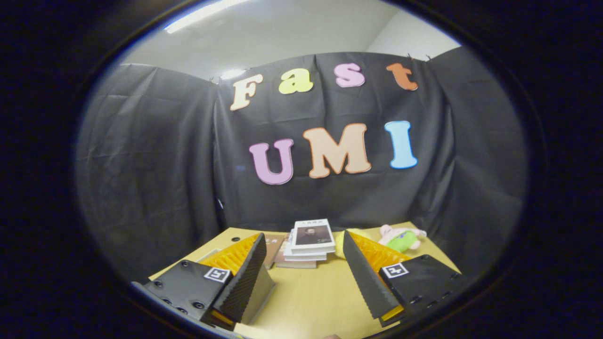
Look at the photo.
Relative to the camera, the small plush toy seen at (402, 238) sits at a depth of 464 mm.
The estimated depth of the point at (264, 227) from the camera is 1039 mm.
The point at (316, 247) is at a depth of 511 mm.
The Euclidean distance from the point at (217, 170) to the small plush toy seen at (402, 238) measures 1218 mm.
